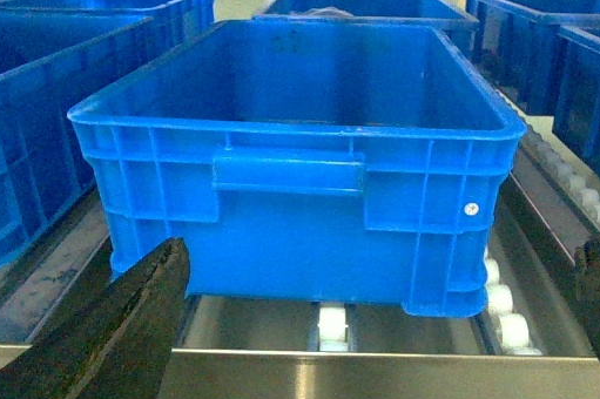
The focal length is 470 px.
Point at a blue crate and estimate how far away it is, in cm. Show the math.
Position in the image: (316, 154)
Opposite edges: (79, 138), (504, 178)
Apparent size = sqrt((504 - 79)^2 + (178 - 138)^2) = 427 px
Actual size: about 29.5 cm
Distance from the camera = focal length * actual size / apparent size = 470 * 29.5 / 427 = 32.5 cm
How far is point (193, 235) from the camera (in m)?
0.356
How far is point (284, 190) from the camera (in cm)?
31.4
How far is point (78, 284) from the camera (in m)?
0.383
